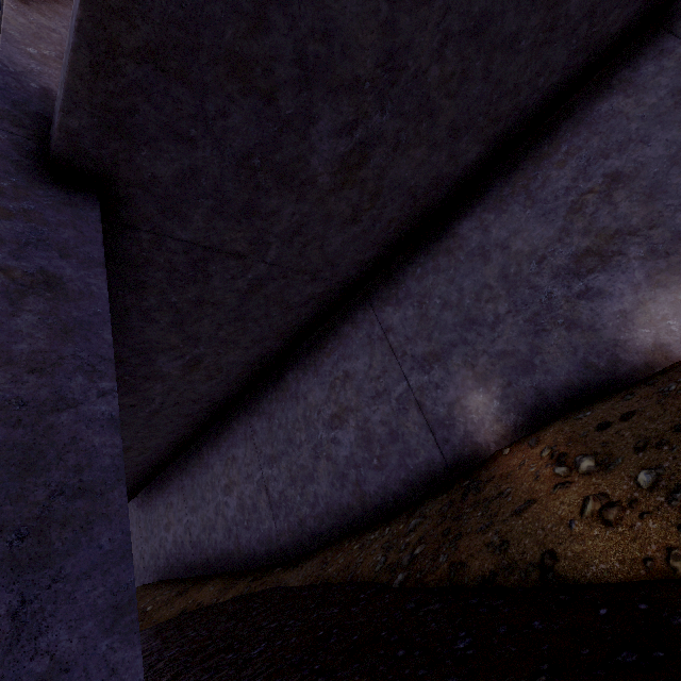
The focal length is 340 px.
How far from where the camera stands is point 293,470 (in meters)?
6.31

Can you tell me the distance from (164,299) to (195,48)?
8.48 ft

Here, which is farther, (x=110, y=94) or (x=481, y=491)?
(x=481, y=491)

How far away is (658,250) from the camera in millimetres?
3037

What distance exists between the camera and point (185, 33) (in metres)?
2.08

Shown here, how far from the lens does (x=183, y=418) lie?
7.45 metres

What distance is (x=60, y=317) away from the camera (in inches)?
77.8

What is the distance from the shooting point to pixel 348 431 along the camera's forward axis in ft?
17.8

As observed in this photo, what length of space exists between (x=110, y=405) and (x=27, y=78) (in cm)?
298

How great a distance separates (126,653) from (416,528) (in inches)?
111

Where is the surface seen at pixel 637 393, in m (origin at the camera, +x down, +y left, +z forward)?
(0.40, -2.27, 2.60)

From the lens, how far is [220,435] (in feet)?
27.0

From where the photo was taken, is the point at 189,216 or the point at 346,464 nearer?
the point at 189,216

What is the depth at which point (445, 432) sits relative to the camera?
431cm

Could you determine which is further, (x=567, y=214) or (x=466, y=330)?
(x=466, y=330)

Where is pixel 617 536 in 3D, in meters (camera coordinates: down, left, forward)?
(0.99, -1.40, 1.72)

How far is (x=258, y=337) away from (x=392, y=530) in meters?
3.39

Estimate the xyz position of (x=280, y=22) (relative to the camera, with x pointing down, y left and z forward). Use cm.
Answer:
(-205, 39, 220)

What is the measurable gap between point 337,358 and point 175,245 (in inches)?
121

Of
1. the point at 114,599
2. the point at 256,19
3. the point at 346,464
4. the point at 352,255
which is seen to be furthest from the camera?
the point at 346,464

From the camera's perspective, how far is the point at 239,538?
740 cm

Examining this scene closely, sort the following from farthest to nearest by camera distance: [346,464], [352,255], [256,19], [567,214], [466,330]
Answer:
[346,464] → [352,255] → [466,330] → [567,214] → [256,19]

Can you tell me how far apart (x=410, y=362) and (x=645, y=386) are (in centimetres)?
252
